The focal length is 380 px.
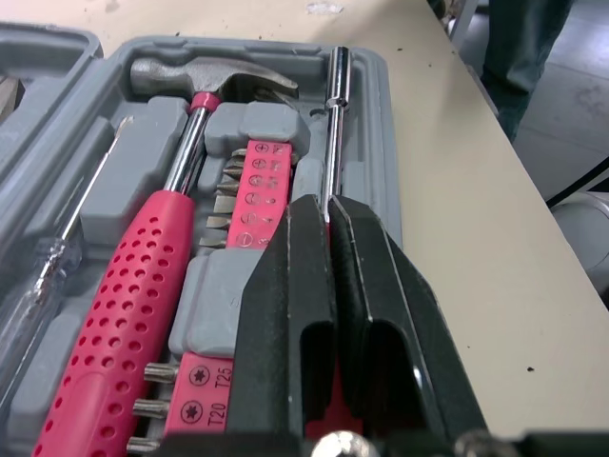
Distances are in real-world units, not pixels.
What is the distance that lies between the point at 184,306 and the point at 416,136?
0.131 meters

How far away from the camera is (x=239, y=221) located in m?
0.117

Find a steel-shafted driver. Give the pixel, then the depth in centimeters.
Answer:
[336,124], 14.4 centimeters

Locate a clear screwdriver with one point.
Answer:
(53, 262)

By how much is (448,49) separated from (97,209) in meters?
0.229

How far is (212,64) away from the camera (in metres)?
0.169

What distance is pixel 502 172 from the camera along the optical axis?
0.165 metres

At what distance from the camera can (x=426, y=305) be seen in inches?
2.46

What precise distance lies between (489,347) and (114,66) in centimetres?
19.2

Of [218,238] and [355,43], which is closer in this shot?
[218,238]

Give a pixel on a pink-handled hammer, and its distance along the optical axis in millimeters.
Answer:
(144,305), 101 millimeters

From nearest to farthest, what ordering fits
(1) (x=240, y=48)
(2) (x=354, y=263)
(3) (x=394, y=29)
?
1. (2) (x=354, y=263)
2. (1) (x=240, y=48)
3. (3) (x=394, y=29)

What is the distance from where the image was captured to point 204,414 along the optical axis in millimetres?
83

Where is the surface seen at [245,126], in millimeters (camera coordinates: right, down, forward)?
(-23, -40, 144)

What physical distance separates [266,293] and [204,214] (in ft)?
0.243

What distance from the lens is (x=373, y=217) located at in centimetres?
8.1

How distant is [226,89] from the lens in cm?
16.5

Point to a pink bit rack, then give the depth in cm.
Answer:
[260, 186], 12.6 cm

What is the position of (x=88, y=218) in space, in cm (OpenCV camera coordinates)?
(-7.2, -0.3, 12.3)

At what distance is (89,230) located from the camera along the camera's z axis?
123 millimetres

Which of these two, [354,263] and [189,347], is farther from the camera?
[189,347]
